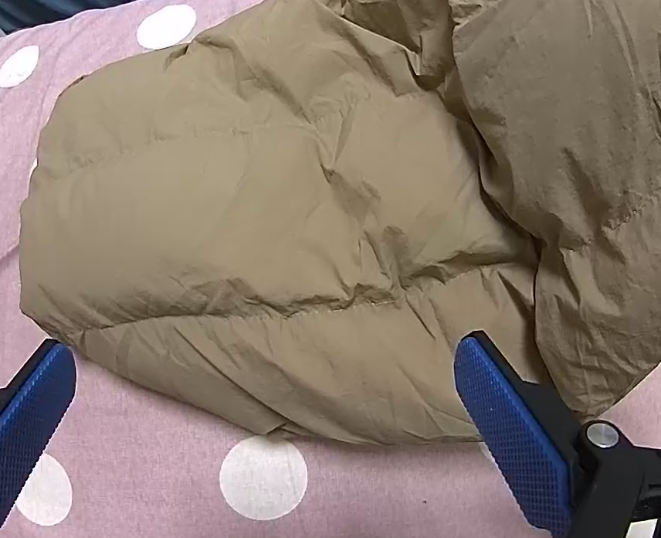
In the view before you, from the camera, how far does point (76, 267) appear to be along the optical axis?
0.27 m

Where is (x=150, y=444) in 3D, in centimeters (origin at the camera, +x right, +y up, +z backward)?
(-14.3, -15.0, -35.6)

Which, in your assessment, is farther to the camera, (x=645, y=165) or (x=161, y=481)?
(x=161, y=481)

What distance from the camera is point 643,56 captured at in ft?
0.45

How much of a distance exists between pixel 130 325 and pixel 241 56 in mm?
190

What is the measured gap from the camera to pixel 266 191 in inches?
9.79

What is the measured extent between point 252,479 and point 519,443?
311 millimetres

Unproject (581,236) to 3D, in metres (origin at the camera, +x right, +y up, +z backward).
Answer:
(0.106, 0.010, -0.181)

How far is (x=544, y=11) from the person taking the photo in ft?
0.52

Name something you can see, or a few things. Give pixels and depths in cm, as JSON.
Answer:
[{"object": "polka-dot sheet", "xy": [190, 532], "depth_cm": 33.9}]

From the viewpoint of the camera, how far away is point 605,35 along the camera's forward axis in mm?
143

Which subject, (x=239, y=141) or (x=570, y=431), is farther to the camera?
(x=239, y=141)

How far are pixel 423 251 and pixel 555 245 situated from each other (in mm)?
64

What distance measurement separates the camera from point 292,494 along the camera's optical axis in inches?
13.67

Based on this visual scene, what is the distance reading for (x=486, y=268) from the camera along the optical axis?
9.02 inches

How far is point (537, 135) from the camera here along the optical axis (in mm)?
179

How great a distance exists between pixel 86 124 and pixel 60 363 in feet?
0.88

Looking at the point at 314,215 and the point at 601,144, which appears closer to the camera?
the point at 601,144
